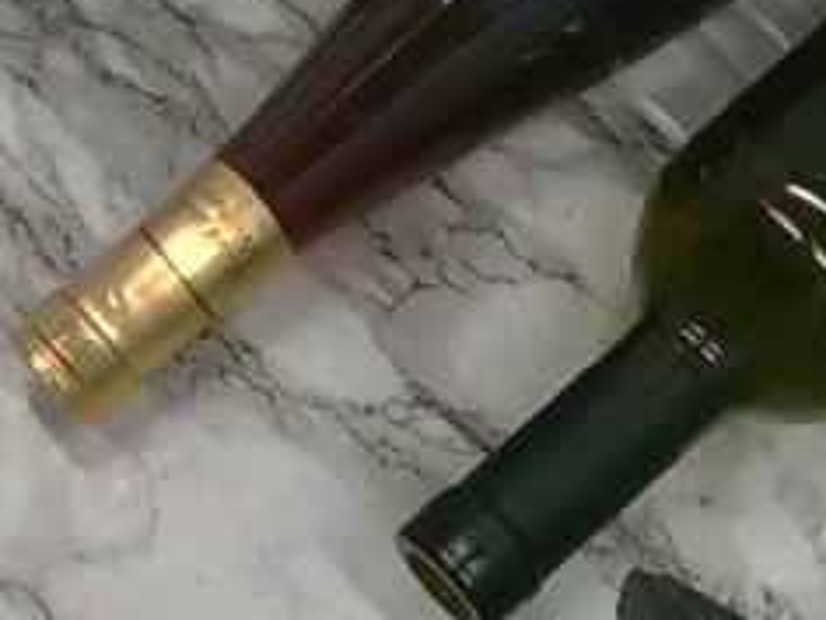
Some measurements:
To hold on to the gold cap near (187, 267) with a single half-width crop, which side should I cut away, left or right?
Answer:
right
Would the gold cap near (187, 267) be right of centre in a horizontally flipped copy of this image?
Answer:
yes
